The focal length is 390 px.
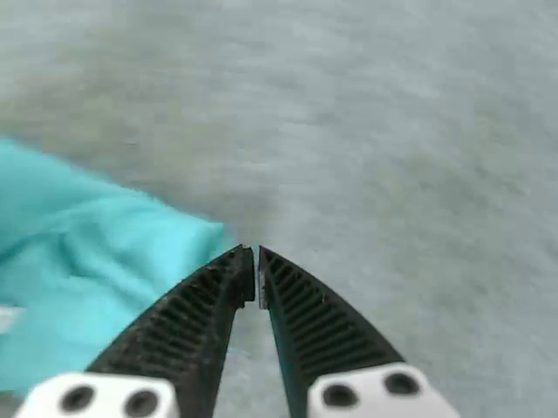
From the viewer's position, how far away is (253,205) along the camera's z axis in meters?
0.238

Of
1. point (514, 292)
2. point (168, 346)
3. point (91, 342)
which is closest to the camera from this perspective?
point (168, 346)

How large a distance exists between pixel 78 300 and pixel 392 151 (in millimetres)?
203

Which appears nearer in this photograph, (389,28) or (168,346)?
(168,346)

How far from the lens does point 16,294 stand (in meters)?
0.218

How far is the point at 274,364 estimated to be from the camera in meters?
0.239

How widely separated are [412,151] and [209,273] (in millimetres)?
178

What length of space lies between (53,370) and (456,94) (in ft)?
0.937

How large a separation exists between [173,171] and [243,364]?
0.400 ft

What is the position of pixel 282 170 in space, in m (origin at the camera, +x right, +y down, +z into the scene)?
(0.005, -0.020, 0.240)

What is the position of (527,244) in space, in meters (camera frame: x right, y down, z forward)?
(0.165, 0.027, 0.260)

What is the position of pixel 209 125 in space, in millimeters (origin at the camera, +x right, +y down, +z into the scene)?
(-38, -46, 235)

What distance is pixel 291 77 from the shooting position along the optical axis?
241mm

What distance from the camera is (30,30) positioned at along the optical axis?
0.738ft

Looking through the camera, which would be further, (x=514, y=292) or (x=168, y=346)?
(x=514, y=292)

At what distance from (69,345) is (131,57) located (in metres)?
0.165

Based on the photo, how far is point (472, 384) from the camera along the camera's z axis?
0.255 metres

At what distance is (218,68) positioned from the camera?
9.29 inches

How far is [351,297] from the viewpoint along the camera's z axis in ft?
0.805

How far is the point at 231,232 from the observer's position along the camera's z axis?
0.236 m

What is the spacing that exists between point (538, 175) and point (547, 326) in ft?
0.327

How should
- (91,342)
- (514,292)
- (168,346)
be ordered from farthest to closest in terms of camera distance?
(514,292) > (91,342) > (168,346)

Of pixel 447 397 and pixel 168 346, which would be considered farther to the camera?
pixel 447 397
